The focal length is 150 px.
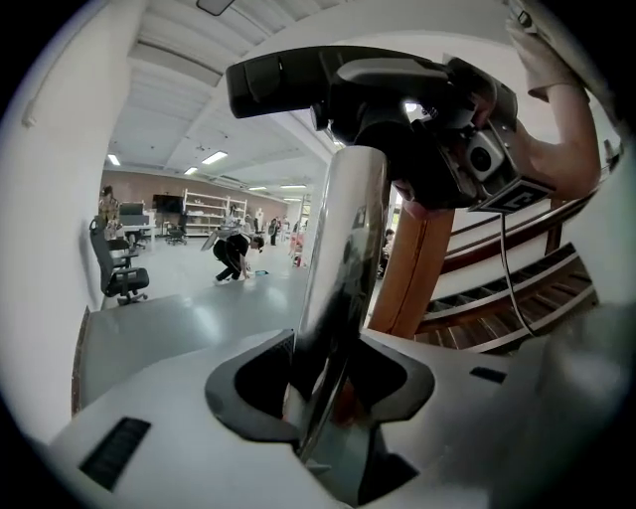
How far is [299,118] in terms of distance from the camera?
6.239ft

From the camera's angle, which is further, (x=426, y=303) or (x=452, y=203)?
(x=426, y=303)

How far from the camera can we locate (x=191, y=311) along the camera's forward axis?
44.74 inches

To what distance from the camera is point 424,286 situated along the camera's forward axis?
38.6cm

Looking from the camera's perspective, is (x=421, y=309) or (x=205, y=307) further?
(x=205, y=307)

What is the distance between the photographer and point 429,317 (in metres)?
0.449

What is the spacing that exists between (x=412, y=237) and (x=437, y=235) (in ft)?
0.240

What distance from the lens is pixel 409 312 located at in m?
0.412

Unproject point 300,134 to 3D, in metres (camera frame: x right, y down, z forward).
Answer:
(-0.297, -2.064, 2.128)

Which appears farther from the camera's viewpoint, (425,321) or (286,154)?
(286,154)

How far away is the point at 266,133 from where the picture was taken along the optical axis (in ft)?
7.722

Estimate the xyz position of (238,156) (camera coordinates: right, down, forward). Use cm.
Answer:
(-221.1, -276.1, 341.2)

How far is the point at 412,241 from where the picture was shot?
391 millimetres

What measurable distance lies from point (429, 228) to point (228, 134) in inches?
148.52

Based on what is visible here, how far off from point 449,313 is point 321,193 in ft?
10.636

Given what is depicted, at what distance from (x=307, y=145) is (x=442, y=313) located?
2991 millimetres

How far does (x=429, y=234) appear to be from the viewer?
14.48 inches
